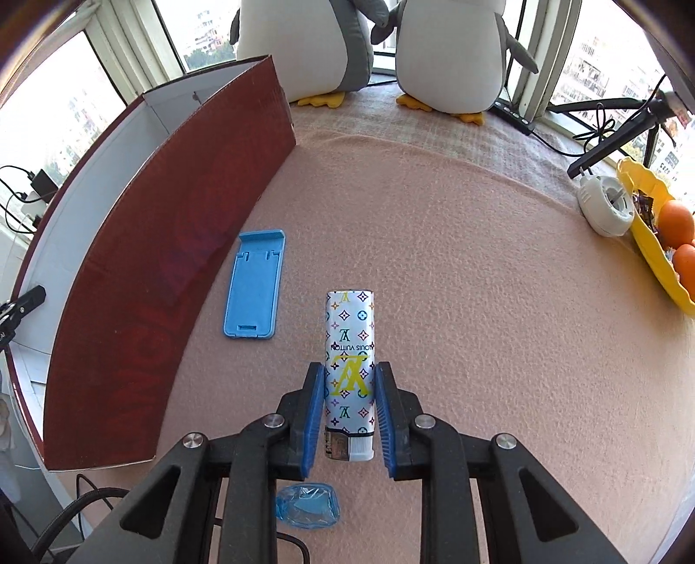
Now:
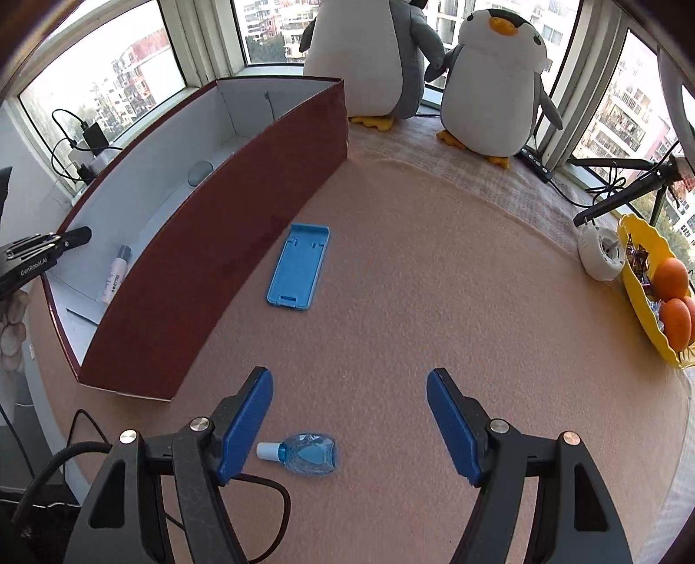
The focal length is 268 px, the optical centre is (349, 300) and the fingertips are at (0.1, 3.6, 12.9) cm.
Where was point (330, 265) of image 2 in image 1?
[291, 277]
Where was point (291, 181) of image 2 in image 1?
[228, 184]
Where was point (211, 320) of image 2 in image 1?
[169, 368]
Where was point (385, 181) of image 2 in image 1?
[343, 162]
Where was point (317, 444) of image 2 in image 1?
[312, 494]
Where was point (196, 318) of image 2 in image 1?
[151, 369]
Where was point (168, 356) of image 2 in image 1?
[132, 416]
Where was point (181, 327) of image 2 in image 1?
[137, 383]
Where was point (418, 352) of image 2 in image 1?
[416, 368]
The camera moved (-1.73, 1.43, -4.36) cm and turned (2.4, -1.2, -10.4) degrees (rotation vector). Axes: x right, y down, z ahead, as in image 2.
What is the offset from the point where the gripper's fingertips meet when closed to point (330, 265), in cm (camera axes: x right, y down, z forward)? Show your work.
Same point in image 1: (291, 277)
Lens distortion: small
Corrected for the turn = (291, 277) rotated by (-2.4, 1.2, 10.4) degrees = (301, 279)
Parallax in x = 301 - 330 = -29 px
Pixels from centre = 301 - 349 = -48 px
Depth = (focal length × move right - pixels from centre × move ahead) / parallax = (268 × (-1.73) - (-48) × (-4.36)) / (-29) = (-463.64 - 209.28) / (-29) = -672.92 / (-29) = 23.2 cm
Right of the camera = (x - centre x) × depth / focal length = (330 - 349) × 23.2 / 268 = -1.6 cm
Down from the camera = (y - centre y) × depth / focal length = (265 - 300) × 23.2 / 268 = -3.0 cm
From the fingertips = (right, down, depth) - fingertips = (-1.6, -3.0, 23.2) - (0.1, 3.6, 12.9) = (-1.7, -6.6, 10.3) cm
Would closing now pinch that exact spot? no
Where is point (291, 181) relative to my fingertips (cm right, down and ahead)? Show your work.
Same point in image 1: (228, 184)
Lens distortion: too large to triangulate
Depth ≈ 21.1 cm
Right of the camera ≈ -5.0 cm
Down from the camera ≈ -10.3 cm
From the fingertips = (right, down, depth) - fingertips = (-5.0, -10.3, 21.1) - (0.1, 3.6, 12.9) = (-5.1, -13.9, 8.2) cm
Would closing now pinch that exact spot? no
